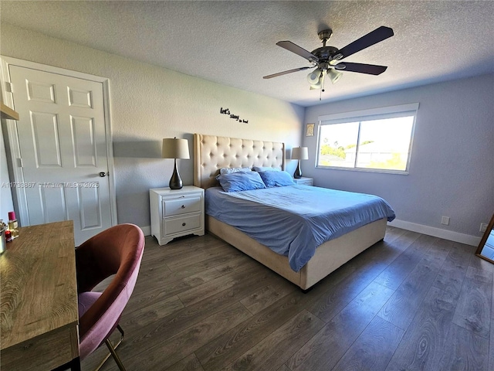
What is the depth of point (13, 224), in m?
1.080
